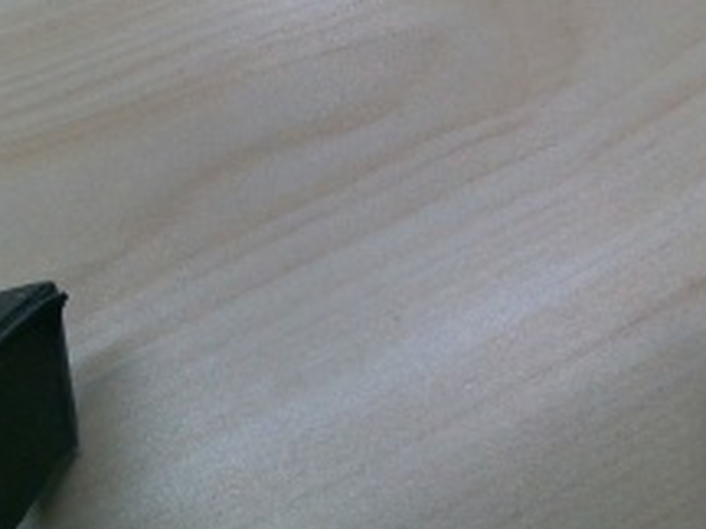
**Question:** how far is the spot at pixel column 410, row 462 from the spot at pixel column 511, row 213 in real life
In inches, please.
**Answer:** About 1.9 inches, straight-line.

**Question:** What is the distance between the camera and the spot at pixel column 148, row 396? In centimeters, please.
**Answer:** The camera is 11.5 centimeters from the spot at pixel column 148, row 396.

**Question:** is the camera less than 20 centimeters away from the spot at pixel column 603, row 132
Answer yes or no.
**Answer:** Yes

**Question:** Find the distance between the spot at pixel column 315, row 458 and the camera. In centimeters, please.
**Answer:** I'd estimate 11.1 centimeters.

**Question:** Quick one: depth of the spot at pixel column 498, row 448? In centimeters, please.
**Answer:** Roughly 11.2 centimeters from the viewpoint.

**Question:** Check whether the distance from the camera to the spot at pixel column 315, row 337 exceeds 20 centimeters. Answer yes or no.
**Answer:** No

